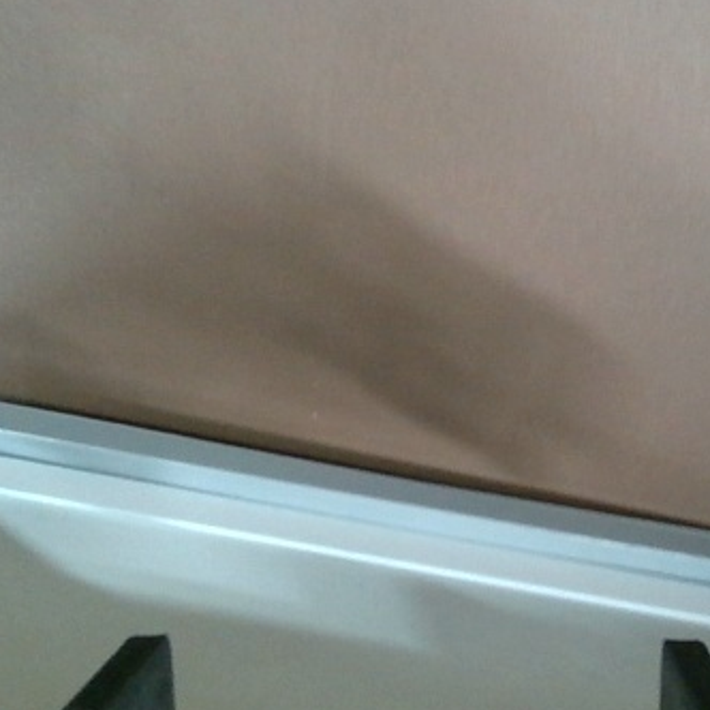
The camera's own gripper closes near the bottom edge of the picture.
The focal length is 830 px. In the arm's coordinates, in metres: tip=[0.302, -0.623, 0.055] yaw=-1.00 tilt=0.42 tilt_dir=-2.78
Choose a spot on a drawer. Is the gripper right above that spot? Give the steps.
Drawer: at (400, 559)
Where the gripper would land: (416, 686)
Offset right in the picture ≈ -0.009 m
Offset up in the picture ≈ 0.000 m
Picture right, in the arm's axes = (cos(yaw), sin(yaw)) = (cos(-1.00), sin(-1.00)) = (0.540, -0.841)
Picture up, in the arm's axes = (-sin(yaw), cos(yaw)) = (0.841, 0.540)
Move = offset right * picture right + offset up * picture up = -0.009 * (0.540, -0.841) + 0.000 * (0.841, 0.540) = (-0.005, 0.008) m
Target = tip + move = (0.302, -0.623) + (-0.005, 0.008) = (0.297, -0.615) m
Distance to move = sqrt((-0.005)^2 + 0.008^2) = 0.009 m
Lined up (within 0.02 m)? 0.009 < 0.02, so yes
